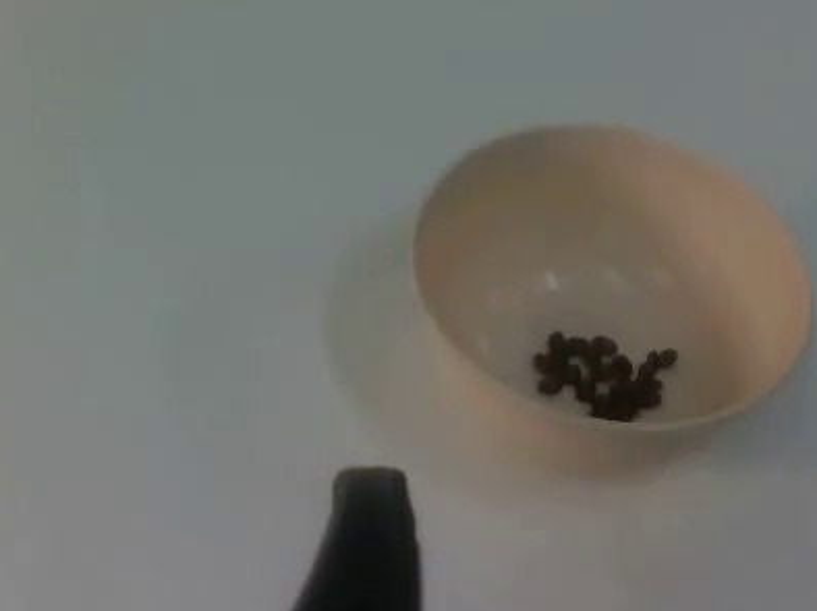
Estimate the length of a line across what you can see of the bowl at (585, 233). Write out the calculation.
True span ≈ 14.2 cm
Opposite edges: (415, 281), (809, 281)
Apparent span = 809 - 415 = 394 px
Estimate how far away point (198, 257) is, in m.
0.557
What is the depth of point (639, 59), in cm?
65.3
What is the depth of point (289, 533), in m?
0.467
